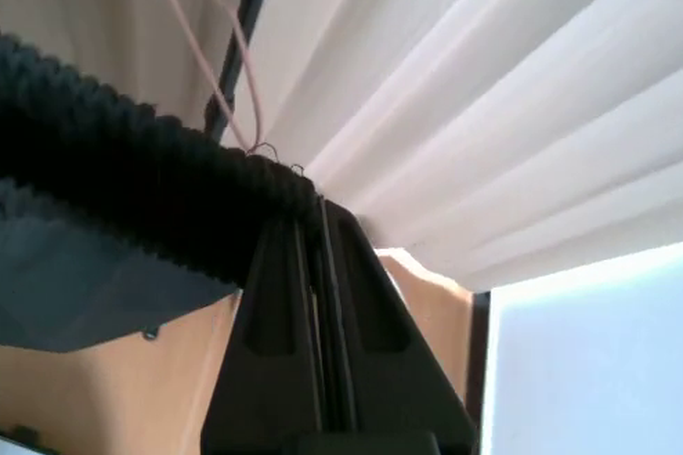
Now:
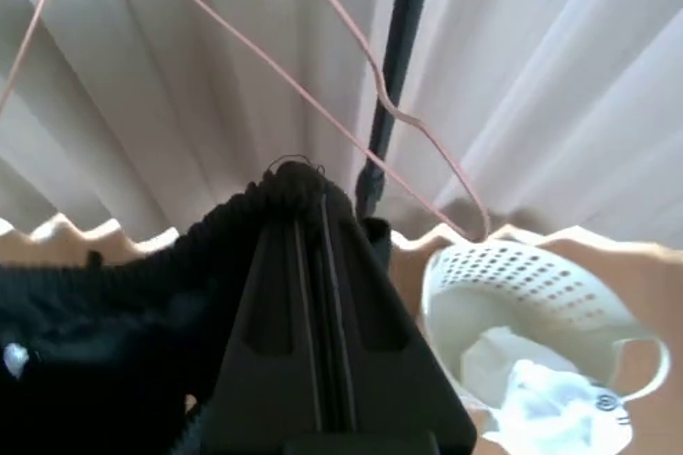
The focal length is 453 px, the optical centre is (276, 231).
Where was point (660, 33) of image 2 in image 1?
[492, 90]
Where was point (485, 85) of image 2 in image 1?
[359, 82]
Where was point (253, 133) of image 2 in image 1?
[139, 46]
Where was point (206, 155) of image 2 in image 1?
[85, 54]
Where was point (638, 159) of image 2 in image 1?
[457, 199]
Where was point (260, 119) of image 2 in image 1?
[150, 34]
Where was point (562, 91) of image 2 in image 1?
[416, 114]
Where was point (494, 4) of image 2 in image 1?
[382, 8]
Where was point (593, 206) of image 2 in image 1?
[418, 233]
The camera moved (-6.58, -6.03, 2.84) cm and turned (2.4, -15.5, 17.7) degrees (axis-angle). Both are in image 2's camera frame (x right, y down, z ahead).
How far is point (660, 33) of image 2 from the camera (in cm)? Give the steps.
Match in image 1: (492, 90)
Lens distortion: small
Corrected for the turn = (492, 90) rotated by (-2.4, 15.5, -17.7) degrees = (597, 0)
Disparity in x = 597 - 660 = -63 px
Pixels from centre = 597 - 276 = 321 px
Depth = (focal length * move right - pixels from centre * move ahead) / disparity = (453 * (-6.58) - 321 * 2.84) / (-63) = (-2980.74 - 911.64) / (-63) = -3892.38 / (-63) = 61.8 cm
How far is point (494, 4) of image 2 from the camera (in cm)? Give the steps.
Match in image 1: (382, 8)
Lens distortion: small
Corrected for the turn = (382, 8) rotated by (-2.4, 15.5, -17.7) degrees = (439, -29)
Disparity in x = 439 - 494 = -55 px
Pixels from centre = 439 - 276 = 163 px
Depth = (focal length * move right - pixels from centre * move ahead) / disparity = (453 * (-6.58) - 163 * 2.84) / (-55) = (-2980.74 - 462.92) / (-55) = -3443.66 / (-55) = 62.6 cm
